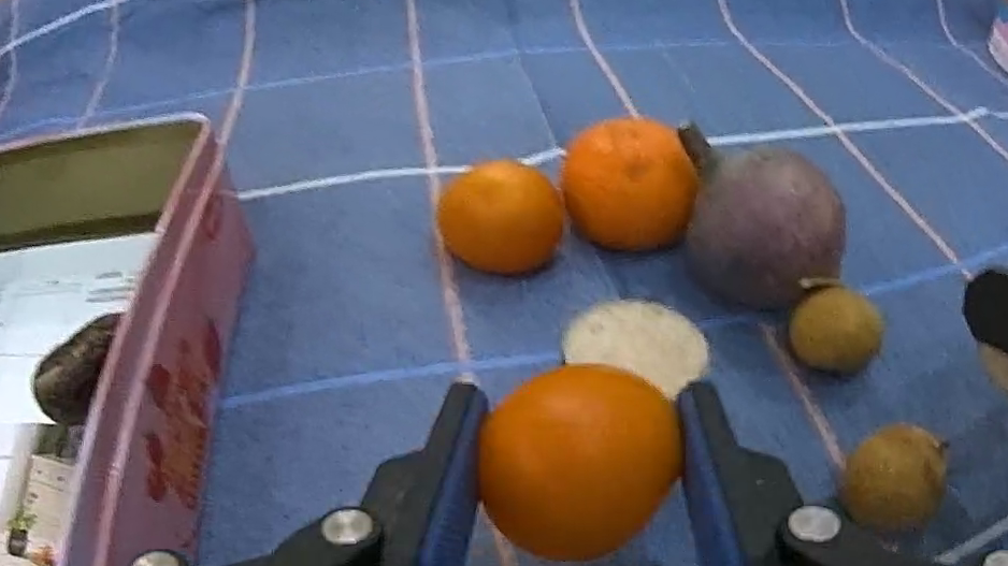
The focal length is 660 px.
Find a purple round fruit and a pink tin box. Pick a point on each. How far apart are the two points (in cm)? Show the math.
Purple round fruit: at (763, 234), depth ≈ 17.2 cm
Pink tin box: at (29, 220), depth ≈ 18.8 cm
Difference across the image ≈ 26.2 cm
Depth difference = 18.8 - 17.2 = 1.6 cm
Straight-line distance = √(difference across the image² + depth difference²) = √(26.2² + 1.6²) = 26.2 cm
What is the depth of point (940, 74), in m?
0.345
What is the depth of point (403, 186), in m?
0.232
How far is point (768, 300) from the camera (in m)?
0.180
